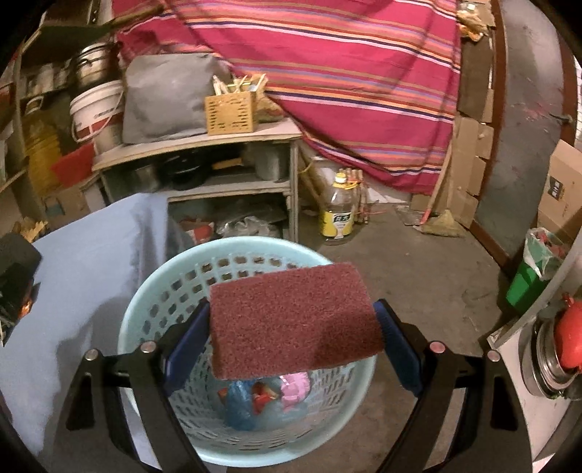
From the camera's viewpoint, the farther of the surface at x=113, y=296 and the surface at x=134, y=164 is the surface at x=134, y=164.
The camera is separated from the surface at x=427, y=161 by 1107 mm.
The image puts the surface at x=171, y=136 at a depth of 652 mm.
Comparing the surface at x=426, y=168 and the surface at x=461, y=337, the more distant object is the surface at x=426, y=168.
